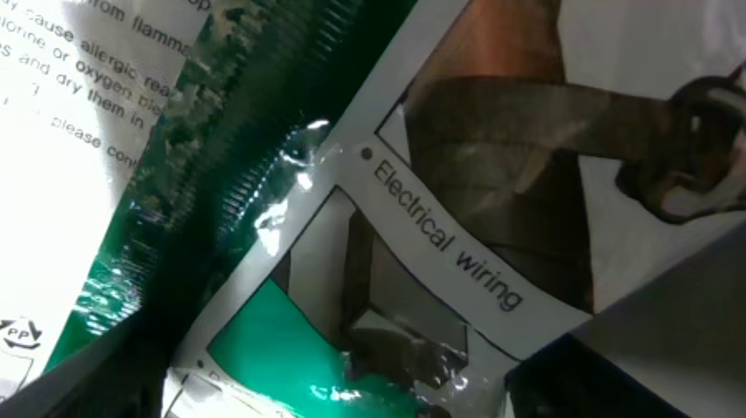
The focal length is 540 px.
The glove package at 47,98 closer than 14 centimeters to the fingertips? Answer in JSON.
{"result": true}
